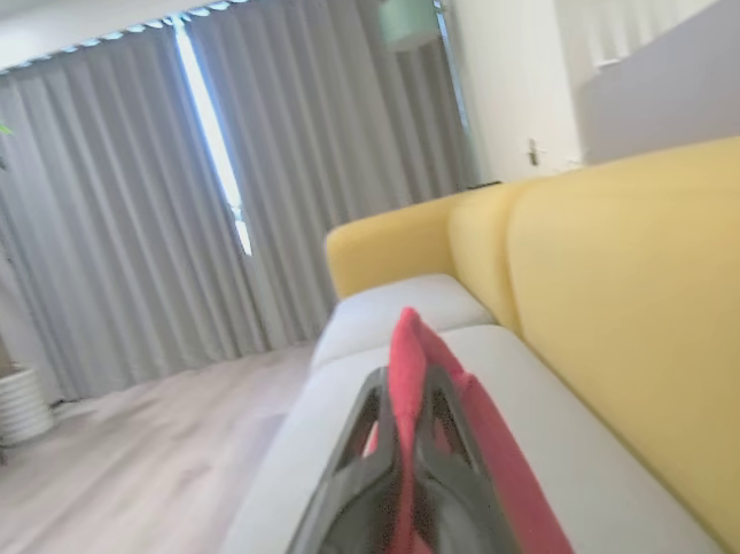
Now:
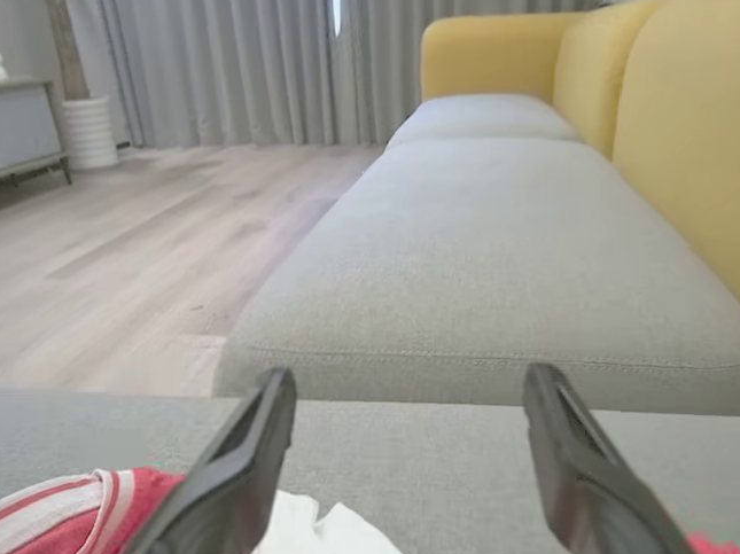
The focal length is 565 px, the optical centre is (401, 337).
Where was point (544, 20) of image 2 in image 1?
[428, 207]
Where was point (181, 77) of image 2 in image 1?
[106, 326]
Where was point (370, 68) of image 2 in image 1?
[285, 276]
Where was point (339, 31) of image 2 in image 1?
[249, 251]
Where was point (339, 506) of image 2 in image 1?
out of view
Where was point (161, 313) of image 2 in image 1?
out of view
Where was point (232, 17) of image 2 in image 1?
[146, 263]
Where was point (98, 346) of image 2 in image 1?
out of view
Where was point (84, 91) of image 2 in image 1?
[9, 366]
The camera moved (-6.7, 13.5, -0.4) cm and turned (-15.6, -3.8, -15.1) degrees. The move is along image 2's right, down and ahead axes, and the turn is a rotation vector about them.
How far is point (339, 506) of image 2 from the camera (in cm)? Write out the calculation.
Match in image 1: out of view, so can't triangulate
Depth by eye ≈ 28.2 cm
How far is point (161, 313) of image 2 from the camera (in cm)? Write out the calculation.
Match in image 1: out of view, so can't triangulate
Depth by eye ≈ 140.2 cm
